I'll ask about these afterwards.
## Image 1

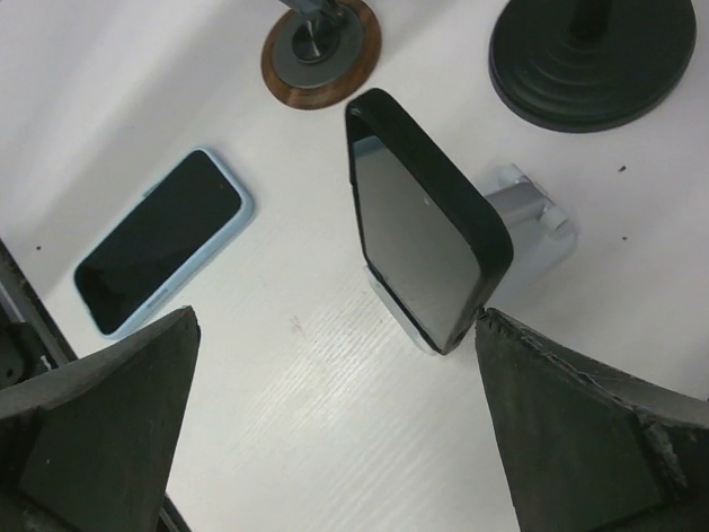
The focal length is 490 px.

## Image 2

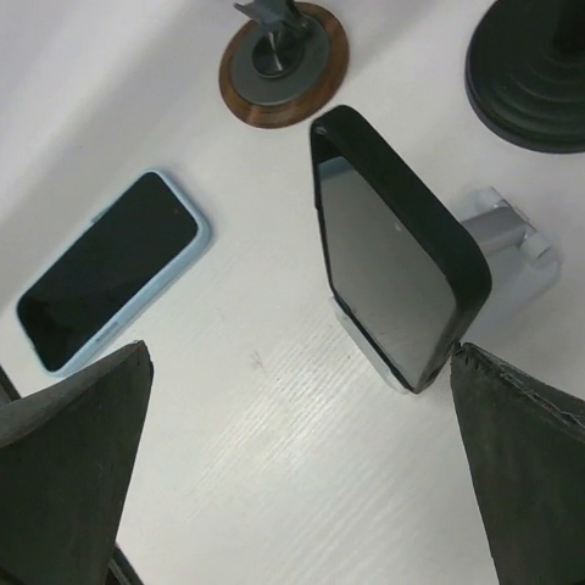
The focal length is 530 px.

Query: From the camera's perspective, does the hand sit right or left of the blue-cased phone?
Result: right
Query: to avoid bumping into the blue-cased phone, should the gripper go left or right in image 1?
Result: right
